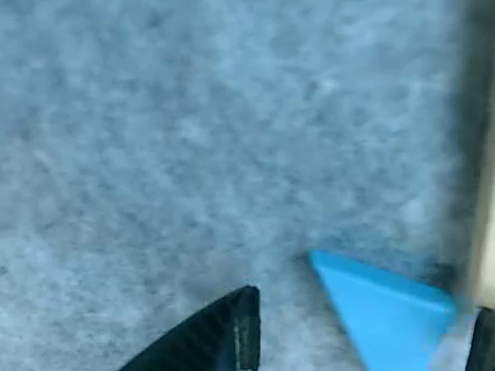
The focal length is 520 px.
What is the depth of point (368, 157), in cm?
10.6
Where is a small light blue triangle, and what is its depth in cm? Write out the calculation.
Location: (391, 317)
Endpoints: (349, 335), (435, 289)
Apparent size = sqrt((435 - 349)**2 + (335 - 289)**2) = 98 px
Real size ~ 2.2 cm
Depth = focal length * real size / apparent size = 520 * 2.2 / 98 = 11.7 cm
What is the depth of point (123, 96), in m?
0.101
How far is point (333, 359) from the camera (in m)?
0.127
